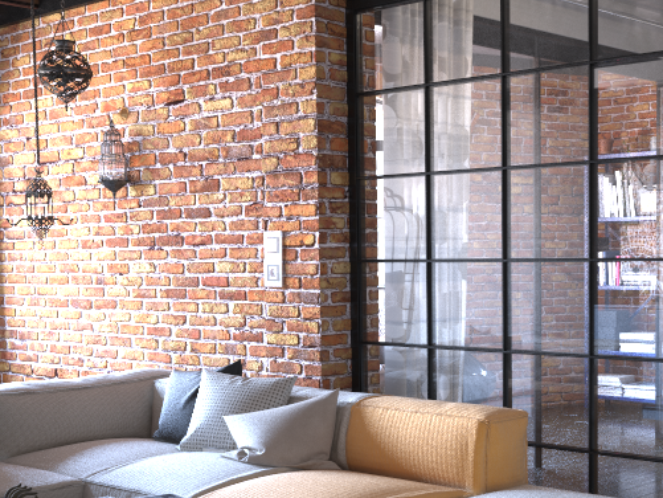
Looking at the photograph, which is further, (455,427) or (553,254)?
(553,254)

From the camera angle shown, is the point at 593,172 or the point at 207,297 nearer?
the point at 593,172

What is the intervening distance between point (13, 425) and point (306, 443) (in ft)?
4.63

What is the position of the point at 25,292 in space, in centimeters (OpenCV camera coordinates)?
(-179, 26, 717)

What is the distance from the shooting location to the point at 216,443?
4.85m

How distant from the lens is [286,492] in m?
4.04

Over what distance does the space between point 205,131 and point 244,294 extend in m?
0.84

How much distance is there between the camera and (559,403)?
4587 millimetres

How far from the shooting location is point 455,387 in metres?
4.98

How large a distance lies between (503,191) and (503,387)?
2.64 feet

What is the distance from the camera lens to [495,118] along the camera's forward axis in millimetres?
4822

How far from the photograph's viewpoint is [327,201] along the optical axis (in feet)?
17.6

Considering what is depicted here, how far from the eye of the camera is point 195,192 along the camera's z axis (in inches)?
235

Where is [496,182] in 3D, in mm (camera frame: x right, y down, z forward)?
(680, -275, 4820)

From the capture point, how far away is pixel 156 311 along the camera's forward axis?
6.22m

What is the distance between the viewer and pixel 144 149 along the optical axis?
627 centimetres

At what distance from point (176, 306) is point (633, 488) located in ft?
8.79

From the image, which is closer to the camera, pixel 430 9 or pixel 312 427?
pixel 312 427

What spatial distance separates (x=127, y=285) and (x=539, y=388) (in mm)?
2616

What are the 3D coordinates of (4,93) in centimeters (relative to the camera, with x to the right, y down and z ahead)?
(-192, -91, 730)

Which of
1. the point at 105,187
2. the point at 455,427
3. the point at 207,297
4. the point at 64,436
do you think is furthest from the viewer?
the point at 105,187

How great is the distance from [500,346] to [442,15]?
1.42 metres

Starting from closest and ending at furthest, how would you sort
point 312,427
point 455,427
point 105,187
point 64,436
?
1. point 455,427
2. point 312,427
3. point 64,436
4. point 105,187
